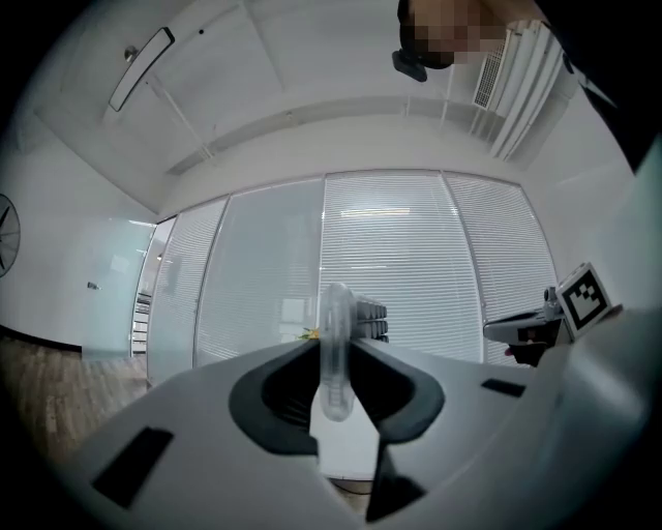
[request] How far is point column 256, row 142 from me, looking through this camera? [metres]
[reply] Estimated at 1.658 m.
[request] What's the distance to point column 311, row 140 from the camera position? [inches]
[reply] Point column 311, row 140 sits about 57.2 in away.
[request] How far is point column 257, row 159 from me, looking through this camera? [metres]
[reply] I'd say 1.493 m.
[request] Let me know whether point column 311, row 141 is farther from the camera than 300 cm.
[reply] no
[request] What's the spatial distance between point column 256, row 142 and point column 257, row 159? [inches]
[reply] Best guess: 19.7 in.
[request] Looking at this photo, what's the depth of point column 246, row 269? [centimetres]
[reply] I'd say 109.2 cm.
